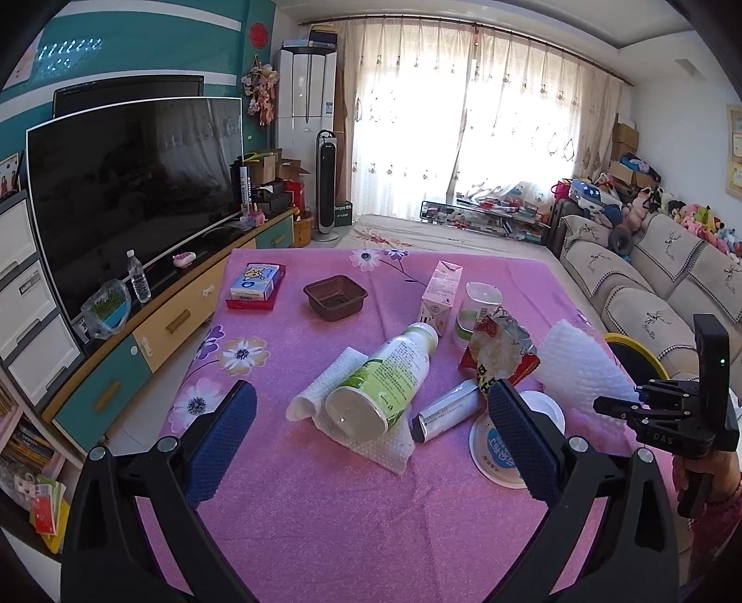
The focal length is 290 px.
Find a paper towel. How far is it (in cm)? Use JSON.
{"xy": [367, 445], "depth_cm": 22.0}
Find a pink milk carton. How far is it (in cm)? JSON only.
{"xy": [441, 290], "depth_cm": 35.5}
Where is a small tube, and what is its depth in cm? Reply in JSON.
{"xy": [448, 411], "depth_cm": 23.7}
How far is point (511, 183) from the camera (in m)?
2.45
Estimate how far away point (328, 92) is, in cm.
199.4
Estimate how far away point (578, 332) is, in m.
0.23
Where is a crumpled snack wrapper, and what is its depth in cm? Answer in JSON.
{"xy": [499, 348], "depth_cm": 24.3}
